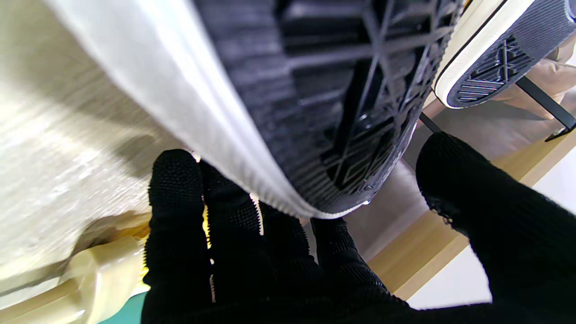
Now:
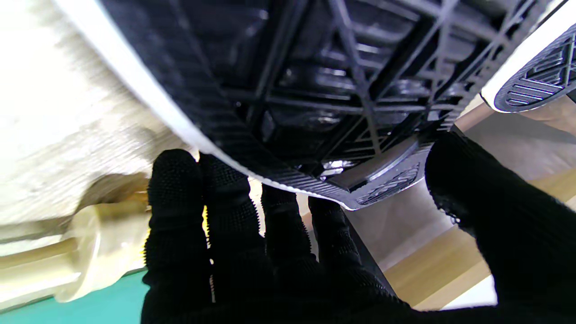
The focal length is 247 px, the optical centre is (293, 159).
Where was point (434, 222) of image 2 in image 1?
[412, 208]
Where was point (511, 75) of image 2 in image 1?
[457, 79]
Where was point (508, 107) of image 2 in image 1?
[460, 104]
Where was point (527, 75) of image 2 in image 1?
[471, 77]
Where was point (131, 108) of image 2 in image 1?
[118, 161]
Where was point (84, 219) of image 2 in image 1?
[81, 260]
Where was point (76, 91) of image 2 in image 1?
[65, 159]
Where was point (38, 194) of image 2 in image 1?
[36, 247]
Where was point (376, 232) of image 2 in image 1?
[361, 222]
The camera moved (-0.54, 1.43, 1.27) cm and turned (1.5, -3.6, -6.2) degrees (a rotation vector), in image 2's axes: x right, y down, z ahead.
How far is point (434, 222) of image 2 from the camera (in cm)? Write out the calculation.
Same point in image 1: (412, 208)
Lens distortion: small
With the camera's turn undone = (412, 208) rotated by (-1.5, 3.6, 6.2) degrees = (426, 230)
Shift in x = 426 - 434 = -8 px, too small to triangulate
Depth ≈ 43.2 cm
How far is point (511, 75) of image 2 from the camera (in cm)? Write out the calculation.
Same point in image 1: (457, 79)
Lens distortion: small
With the camera's turn undone = (457, 79) rotated by (-1.5, 3.6, 6.2) degrees = (487, 102)
Shift in y = 102 - 75 = 27 px
Pixels from centre = 102 - 159 = -57 px
Depth = (focal length * move down - pixels from centre * move ahead) / shift = (247 * 1.43 - (-57) * 1.27) / 27 = (353.21 - (-72.39)) / 27 = 425.6 / 27 = 15.8 cm
